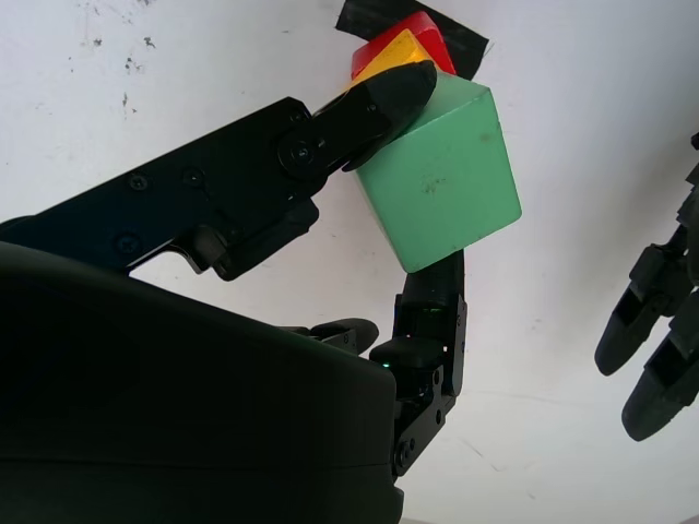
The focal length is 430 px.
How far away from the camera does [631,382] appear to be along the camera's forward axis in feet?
1.441

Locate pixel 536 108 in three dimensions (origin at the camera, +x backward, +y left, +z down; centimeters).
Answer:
(-27.1, -11.3, -9.8)

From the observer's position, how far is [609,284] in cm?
35.9

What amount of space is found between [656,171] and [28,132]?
0.431 meters

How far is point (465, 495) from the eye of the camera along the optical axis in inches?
23.52

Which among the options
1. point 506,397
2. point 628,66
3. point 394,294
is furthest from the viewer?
point 506,397

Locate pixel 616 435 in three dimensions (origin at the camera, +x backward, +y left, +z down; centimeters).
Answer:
(-50.0, -30.3, 20.2)

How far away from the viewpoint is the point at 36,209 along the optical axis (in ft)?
1.066

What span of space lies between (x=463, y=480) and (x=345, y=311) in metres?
0.345

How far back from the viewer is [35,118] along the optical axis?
0.281 meters

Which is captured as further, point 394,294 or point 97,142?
point 394,294

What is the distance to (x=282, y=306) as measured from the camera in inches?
15.06

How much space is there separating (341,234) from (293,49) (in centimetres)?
13.4

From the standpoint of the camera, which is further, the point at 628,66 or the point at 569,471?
the point at 569,471

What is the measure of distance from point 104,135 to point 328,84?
0.515 ft

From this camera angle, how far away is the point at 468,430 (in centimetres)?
49.8

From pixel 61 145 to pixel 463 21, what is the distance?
275 millimetres

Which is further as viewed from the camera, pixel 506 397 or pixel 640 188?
pixel 506 397

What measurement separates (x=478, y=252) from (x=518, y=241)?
0.101 ft

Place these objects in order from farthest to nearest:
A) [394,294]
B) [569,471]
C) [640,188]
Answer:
1. [569,471]
2. [394,294]
3. [640,188]

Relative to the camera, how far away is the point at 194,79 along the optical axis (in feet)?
0.867

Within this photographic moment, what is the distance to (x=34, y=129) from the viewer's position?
28.6cm

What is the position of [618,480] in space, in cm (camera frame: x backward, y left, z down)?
(-56.7, -34.7, 29.1)
